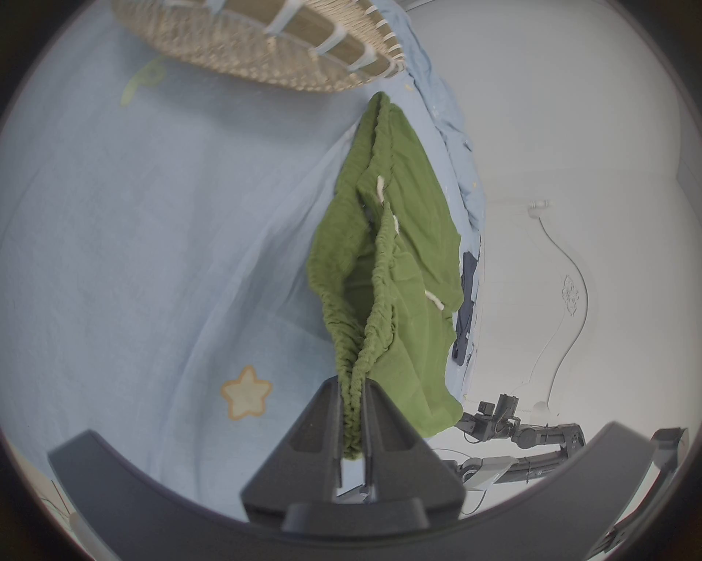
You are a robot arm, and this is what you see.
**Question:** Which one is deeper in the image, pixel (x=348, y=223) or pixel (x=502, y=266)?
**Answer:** Depth comparison of pixel (x=502, y=266) and pixel (x=348, y=223): the farther is pixel (x=502, y=266).

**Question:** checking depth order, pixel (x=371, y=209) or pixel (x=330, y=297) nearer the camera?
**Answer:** Between pixel (x=371, y=209) and pixel (x=330, y=297), the one that comes first in depth is pixel (x=330, y=297).

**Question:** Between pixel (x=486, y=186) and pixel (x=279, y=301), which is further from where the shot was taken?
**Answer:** For pixel (x=279, y=301) versus pixel (x=486, y=186), the deeper object is pixel (x=486, y=186).

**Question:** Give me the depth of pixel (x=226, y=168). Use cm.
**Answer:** The distance between the lens and pixel (x=226, y=168) is 9.1 cm.

